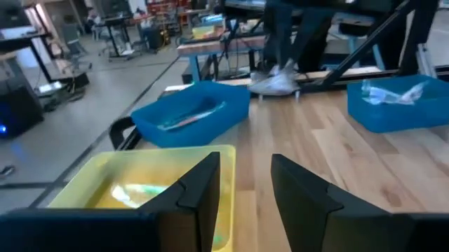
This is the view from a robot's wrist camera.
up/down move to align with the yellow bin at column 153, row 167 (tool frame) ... down: 6.0 inches
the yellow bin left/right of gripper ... left
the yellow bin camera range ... 16.1 inches
